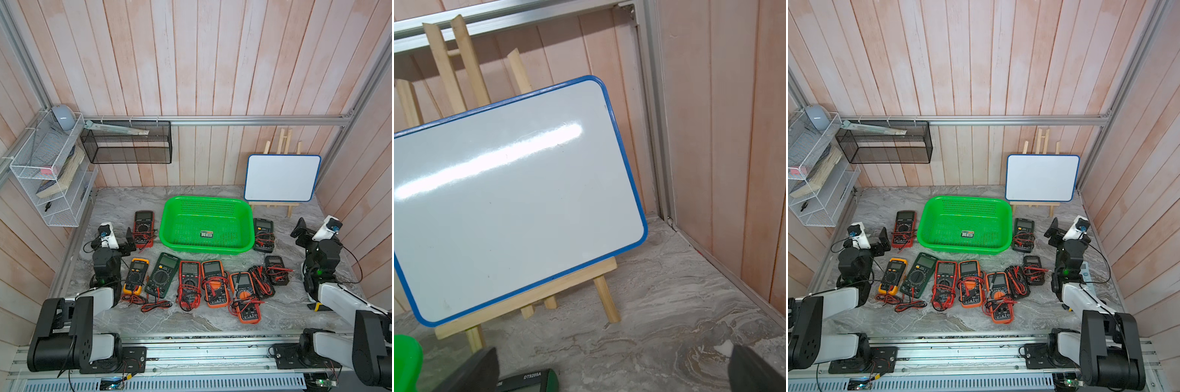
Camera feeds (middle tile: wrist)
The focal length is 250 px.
<question>For the next grasp on the wooden easel @ (531, 296), shift left or shift right?</question>
<answer>left</answer>
<question>how far do the fingers have to go forward to get to the wooden easel @ (531, 296)
In millimetres, please.</question>
<answer>174</answer>
